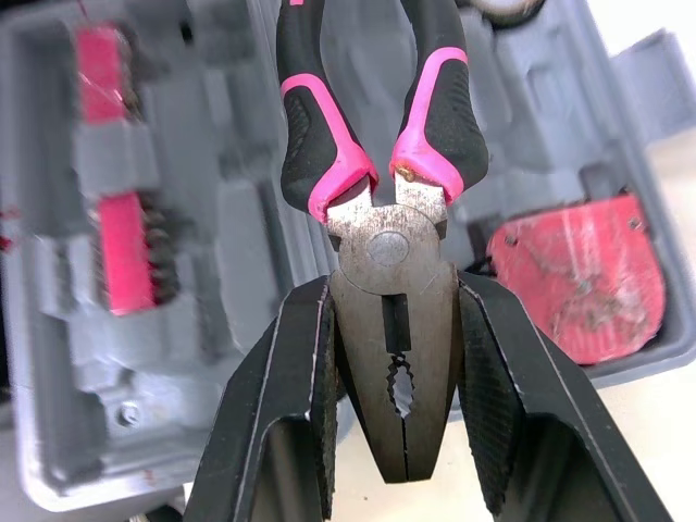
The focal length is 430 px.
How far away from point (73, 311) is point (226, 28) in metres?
0.131

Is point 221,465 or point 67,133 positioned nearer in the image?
point 221,465

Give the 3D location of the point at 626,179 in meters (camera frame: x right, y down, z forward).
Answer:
(0.106, -0.030, 0.159)

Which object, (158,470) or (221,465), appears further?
(158,470)

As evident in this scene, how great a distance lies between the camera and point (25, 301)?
0.152 metres

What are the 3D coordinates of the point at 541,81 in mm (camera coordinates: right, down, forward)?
(79, -72, 170)

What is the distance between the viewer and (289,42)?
0.328 feet

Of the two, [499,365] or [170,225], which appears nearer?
[499,365]

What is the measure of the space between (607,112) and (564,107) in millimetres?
15

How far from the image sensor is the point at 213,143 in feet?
0.579

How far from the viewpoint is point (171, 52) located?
0.603ft

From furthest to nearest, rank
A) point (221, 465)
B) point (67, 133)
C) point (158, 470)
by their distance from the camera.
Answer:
point (67, 133) → point (158, 470) → point (221, 465)

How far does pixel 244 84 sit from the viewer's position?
0.179m

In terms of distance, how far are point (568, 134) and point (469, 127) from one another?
9.5 cm

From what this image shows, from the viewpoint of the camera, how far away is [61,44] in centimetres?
17.8

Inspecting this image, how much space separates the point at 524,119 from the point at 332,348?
13.8 centimetres

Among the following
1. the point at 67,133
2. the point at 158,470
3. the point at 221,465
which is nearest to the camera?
the point at 221,465

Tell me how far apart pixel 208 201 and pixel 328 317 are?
0.373ft

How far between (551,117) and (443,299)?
12.4 cm

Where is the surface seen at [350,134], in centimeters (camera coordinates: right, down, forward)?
(0.1, -2.8, 9.4)

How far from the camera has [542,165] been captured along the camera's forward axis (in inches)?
6.50

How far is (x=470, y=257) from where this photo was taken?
16.2 cm

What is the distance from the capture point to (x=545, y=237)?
0.157 m
